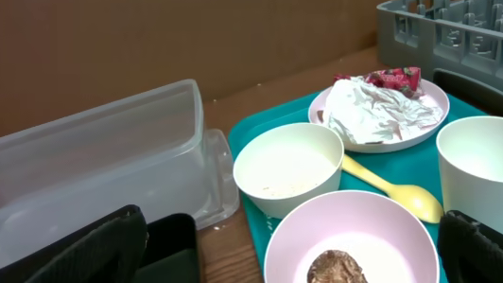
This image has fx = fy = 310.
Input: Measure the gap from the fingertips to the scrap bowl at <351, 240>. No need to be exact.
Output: The gap from the gripper tips to the scrap bowl at <351, 240> is around 0.19 m.
